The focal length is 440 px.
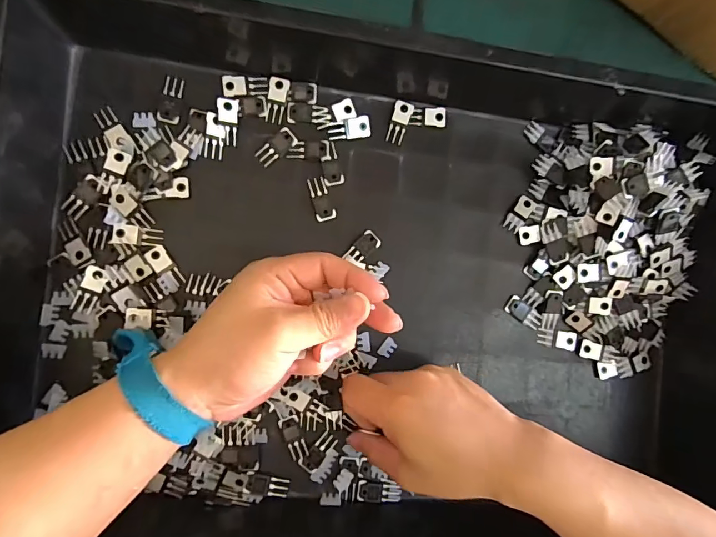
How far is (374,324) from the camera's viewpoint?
0.906ft

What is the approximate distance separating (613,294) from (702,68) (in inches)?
9.67

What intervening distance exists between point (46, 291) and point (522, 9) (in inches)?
18.03

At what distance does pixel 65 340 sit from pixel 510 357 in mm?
354

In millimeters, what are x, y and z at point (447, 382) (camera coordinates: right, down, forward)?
(62, 79, 296)

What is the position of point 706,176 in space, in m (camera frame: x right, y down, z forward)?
(0.298, -0.078, 0.369)

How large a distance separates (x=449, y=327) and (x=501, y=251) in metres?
0.079

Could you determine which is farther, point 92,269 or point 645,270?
point 645,270

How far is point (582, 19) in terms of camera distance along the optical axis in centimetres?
40.9

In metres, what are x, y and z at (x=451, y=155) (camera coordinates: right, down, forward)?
(0.080, -0.094, 0.376)

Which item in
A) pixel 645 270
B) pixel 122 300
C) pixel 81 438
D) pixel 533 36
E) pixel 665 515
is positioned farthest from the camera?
pixel 533 36

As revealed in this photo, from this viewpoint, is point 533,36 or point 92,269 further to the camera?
point 533,36

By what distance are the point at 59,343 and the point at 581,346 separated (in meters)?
0.421

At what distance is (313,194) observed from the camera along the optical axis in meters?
0.363

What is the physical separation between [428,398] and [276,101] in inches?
10.08

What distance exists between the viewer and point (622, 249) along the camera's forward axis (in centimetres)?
36.0

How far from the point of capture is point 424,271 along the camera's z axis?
1.199 ft

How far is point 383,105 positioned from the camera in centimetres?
37.0

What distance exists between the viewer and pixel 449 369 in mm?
314

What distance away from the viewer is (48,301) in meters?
0.331

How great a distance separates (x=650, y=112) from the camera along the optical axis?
0.381 m

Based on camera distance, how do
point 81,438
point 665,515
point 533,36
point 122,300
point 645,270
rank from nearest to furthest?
point 81,438, point 665,515, point 122,300, point 645,270, point 533,36

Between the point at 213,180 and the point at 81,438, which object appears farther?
the point at 213,180
